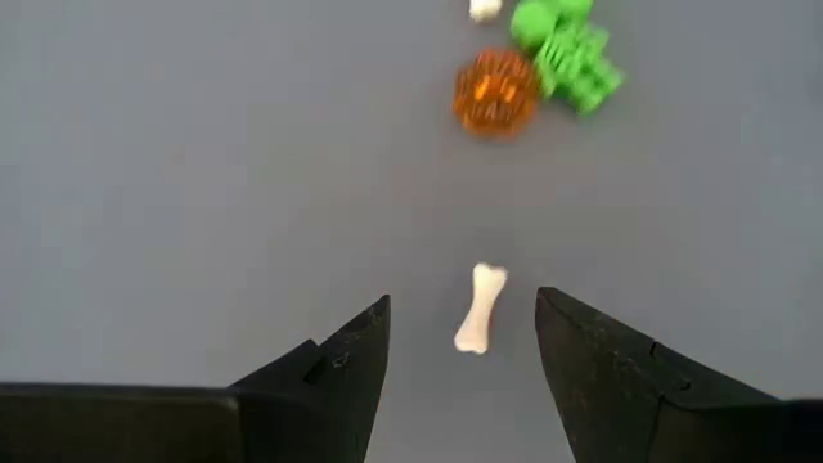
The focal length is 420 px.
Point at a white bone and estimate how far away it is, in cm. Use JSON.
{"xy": [479, 310], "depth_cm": 11.9}
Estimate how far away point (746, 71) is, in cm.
11.8
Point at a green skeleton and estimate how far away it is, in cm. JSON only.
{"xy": [566, 52], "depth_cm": 11.4}
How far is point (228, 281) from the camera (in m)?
0.133
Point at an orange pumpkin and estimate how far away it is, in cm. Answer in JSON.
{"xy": [495, 93], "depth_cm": 11.8}
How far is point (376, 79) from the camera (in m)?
0.130
